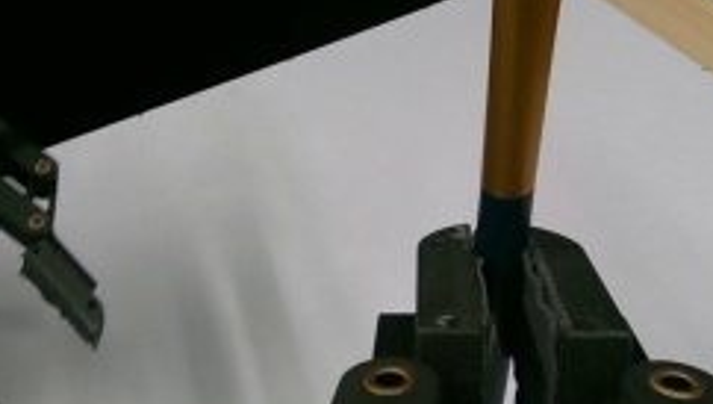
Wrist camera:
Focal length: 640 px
1. Q: distance between point (676,246) and point (472,367) (inches)? Format: JSON
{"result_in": 11.9}
2. Q: distance between point (596,19) and point (455,86) (inches)? Format: JSON
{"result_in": 5.3}
3. Q: distance between point (207,122) and point (231,402) (inches)? Format: JSON
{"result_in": 9.7}
4. Depth to point (596,19), please. Answer in inches. Format: JSON
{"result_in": 19.5}
